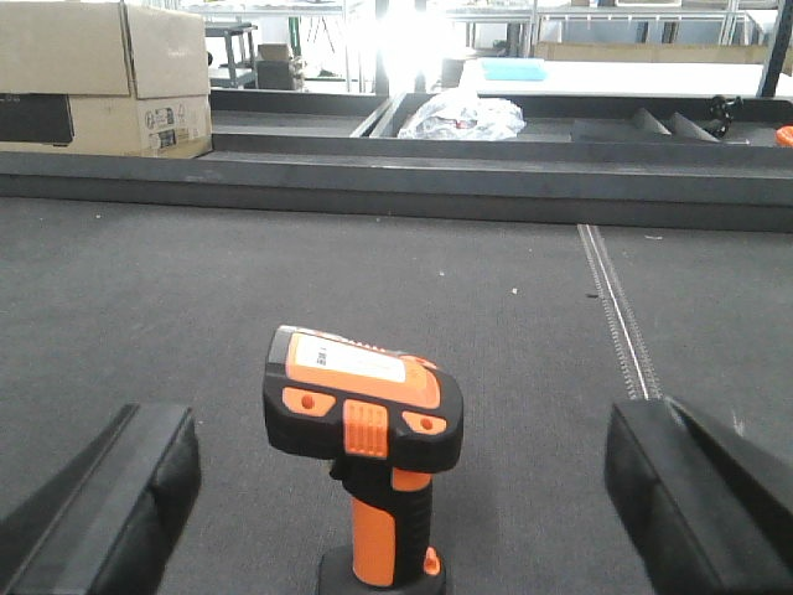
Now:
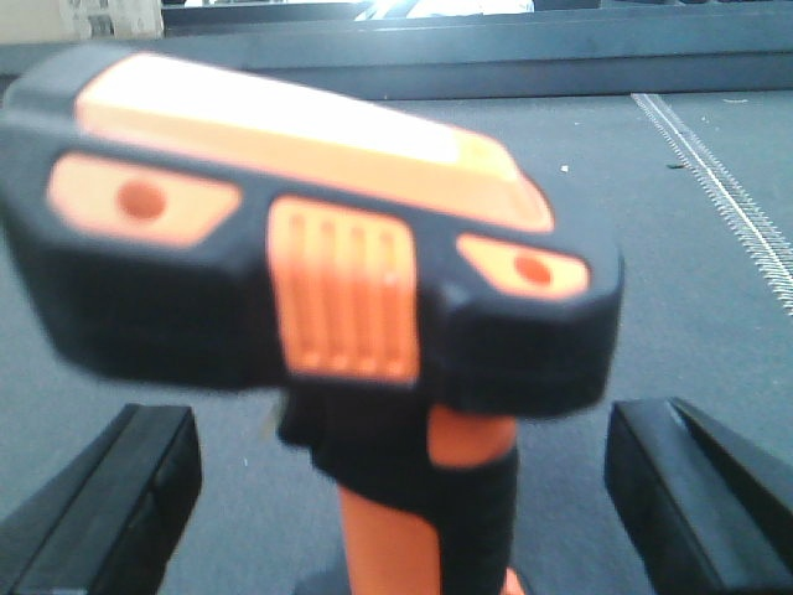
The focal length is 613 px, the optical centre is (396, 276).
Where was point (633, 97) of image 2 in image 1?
[578, 227]
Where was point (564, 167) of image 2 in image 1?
[514, 290]
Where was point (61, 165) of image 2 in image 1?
[285, 390]
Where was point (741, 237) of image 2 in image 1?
[621, 357]
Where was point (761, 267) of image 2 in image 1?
[628, 380]
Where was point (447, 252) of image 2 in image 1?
[398, 417]
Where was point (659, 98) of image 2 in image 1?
[597, 230]
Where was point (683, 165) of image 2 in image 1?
[598, 295]
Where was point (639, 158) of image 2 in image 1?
[569, 285]
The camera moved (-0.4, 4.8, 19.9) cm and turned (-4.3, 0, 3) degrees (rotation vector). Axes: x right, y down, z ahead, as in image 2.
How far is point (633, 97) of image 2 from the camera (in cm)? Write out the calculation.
Match in image 1: (578, 227)
Lens distortion: small
Without the rotation = (578, 227) rotated by (4.3, 0, -3) degrees = (576, 171)
Parallax in y = 171 − 97 = 74 px
Pixels from centre = 171 − 276 = -105 px
Depth = (focal length × move down − pixels from centre × move ahead) ÷ parallax = (613 × 4.8 − (-105) × 19.9) ÷ 74 = (2942.4 − (-2089.5)) ÷ 74 = 5031.9 ÷ 74 = 68.0 cm
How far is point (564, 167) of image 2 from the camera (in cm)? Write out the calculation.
Match in image 1: (514, 290)
Lens distortion: small
Without the rotation = (514, 290) rotated by (4.3, 0, -3) degrees = (514, 238)
Parallax in y = 238 − 167 = 71 px
Pixels from centre = 238 − 276 = -38 px
Depth = (focal length × move down − pixels from centre × move ahead) ÷ parallax = (613 × 4.8 − (-38) × 19.9) ÷ 71 = (2942.4 − (-756.2)) ÷ 71 = 3698.6 ÷ 71 = 52.1 cm
